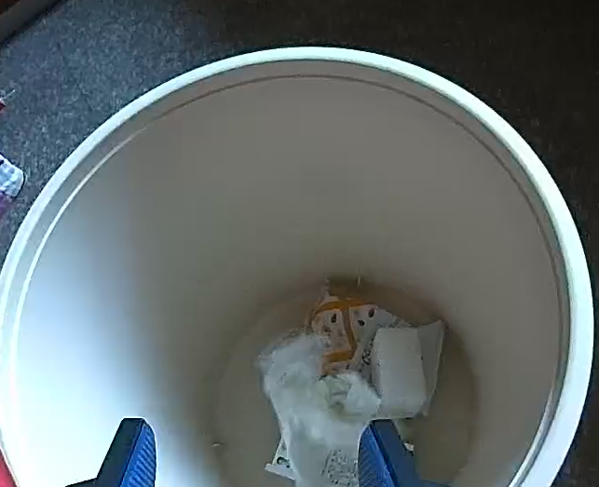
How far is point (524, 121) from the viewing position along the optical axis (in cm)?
75.2

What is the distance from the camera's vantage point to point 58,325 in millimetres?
286

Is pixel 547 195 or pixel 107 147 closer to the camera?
pixel 547 195

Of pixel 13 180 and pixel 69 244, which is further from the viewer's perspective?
pixel 13 180

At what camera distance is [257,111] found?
1.000 feet

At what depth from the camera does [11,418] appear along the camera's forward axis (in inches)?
8.70

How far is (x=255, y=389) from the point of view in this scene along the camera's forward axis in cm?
44.7

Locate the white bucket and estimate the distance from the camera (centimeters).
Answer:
[75, 302], 30.2 centimeters

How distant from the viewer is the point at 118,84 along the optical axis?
0.991m

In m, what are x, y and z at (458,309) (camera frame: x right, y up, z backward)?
(0.110, -0.044, -0.386)

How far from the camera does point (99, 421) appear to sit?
11.72 inches

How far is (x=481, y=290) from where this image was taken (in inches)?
12.99

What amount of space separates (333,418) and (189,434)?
0.108 m

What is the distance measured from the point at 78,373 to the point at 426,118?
22.5cm

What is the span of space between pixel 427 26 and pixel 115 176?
0.718 m

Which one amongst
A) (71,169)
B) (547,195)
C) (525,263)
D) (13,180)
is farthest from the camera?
(13,180)

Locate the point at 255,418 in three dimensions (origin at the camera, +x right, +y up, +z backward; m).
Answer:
(-0.033, -0.137, -0.438)

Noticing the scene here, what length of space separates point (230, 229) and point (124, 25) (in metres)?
0.869
